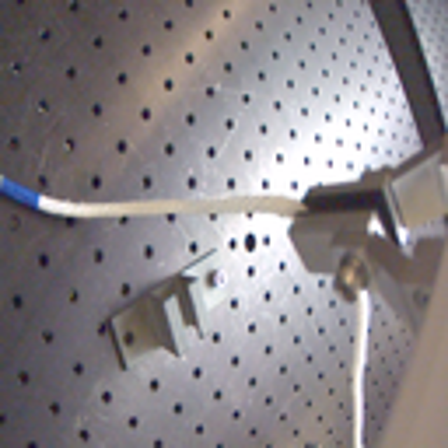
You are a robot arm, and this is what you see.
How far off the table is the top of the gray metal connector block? Its top is 29 mm up.
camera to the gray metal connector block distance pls It's 222 mm away.
